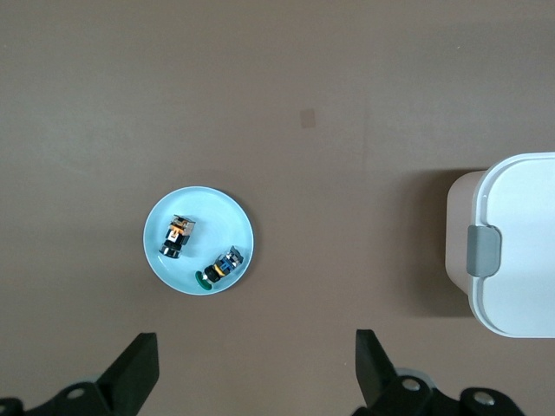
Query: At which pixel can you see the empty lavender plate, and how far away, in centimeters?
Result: I can't spot any empty lavender plate.
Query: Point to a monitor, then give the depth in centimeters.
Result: I can't find the monitor in this picture.
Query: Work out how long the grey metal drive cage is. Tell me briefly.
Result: I can't tell, because I don't see any grey metal drive cage.
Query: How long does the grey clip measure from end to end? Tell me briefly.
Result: The estimate for the length of the grey clip is 6.5 cm.
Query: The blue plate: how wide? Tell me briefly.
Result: The blue plate has a width of 18.7 cm.
